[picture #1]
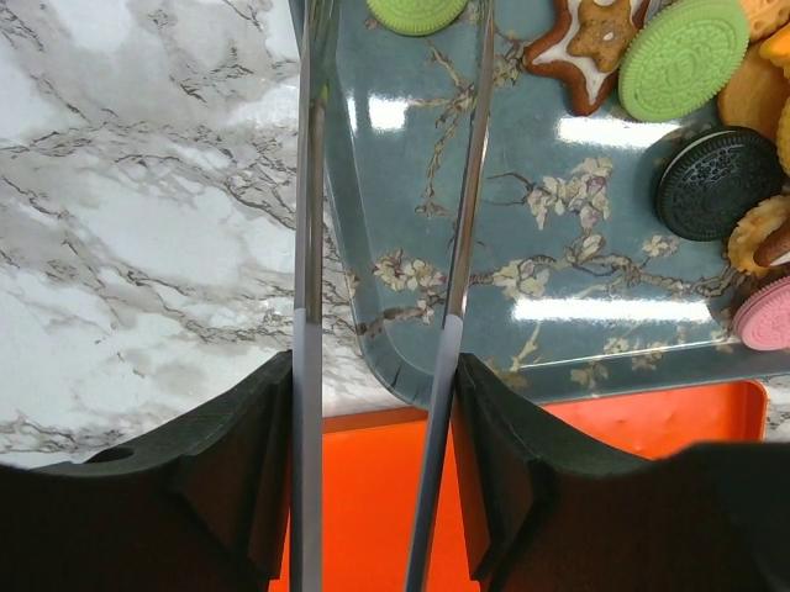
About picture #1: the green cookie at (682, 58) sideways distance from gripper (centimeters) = right 10.8
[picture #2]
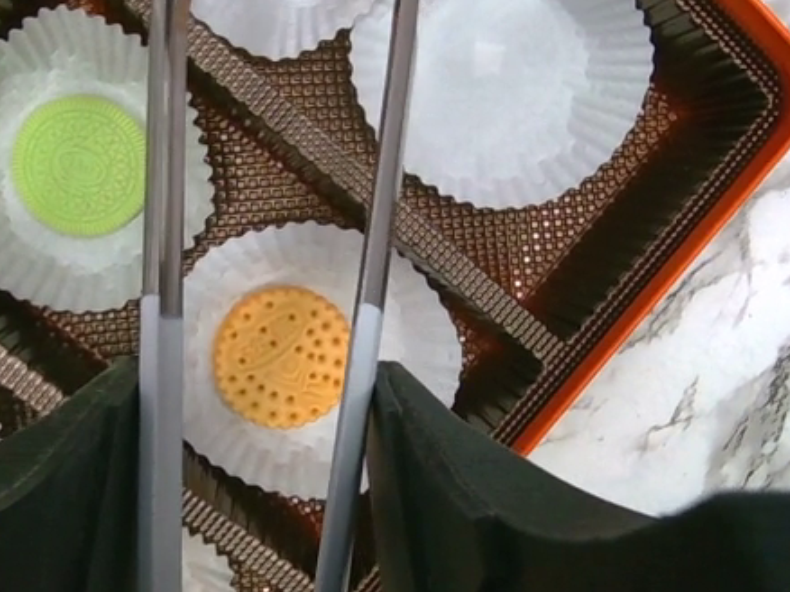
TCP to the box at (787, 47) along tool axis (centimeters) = 9.4
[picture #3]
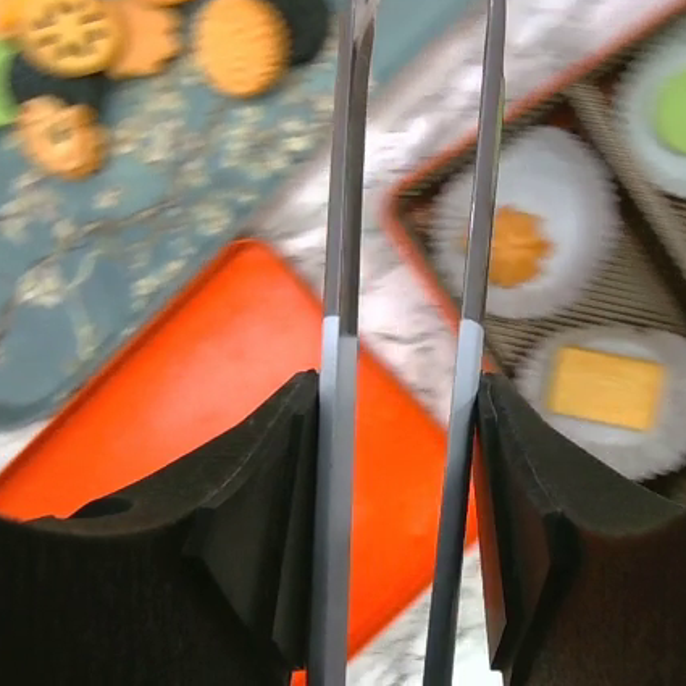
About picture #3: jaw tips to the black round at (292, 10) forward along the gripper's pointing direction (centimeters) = 24.1
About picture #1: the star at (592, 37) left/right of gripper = right
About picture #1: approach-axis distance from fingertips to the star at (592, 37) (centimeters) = 10.6
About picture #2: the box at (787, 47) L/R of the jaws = right
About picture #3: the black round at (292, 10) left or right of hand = left
